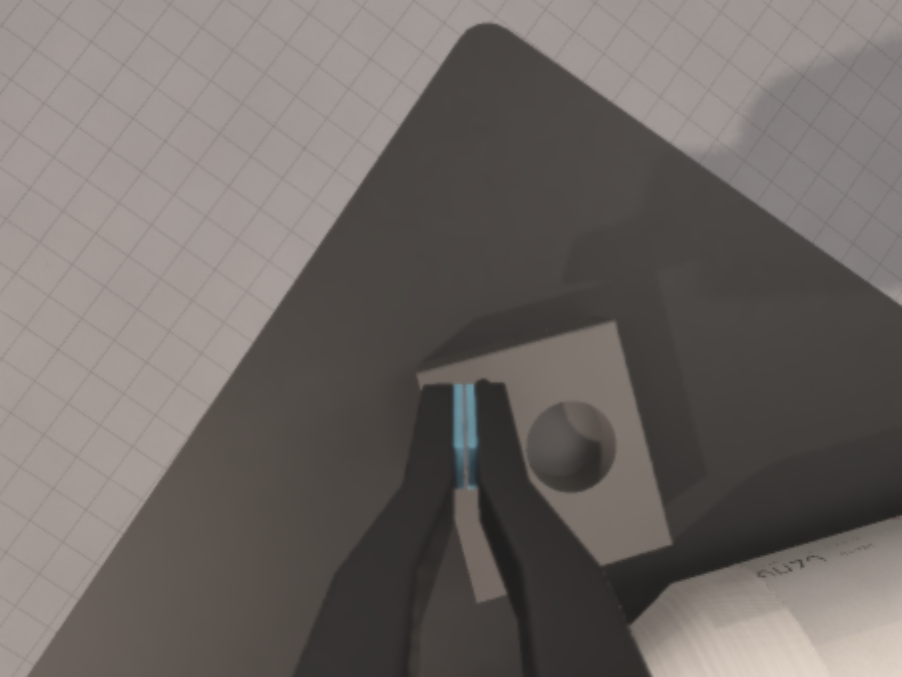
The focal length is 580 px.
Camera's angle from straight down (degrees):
6
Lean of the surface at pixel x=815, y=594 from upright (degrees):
18
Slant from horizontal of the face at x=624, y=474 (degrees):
0
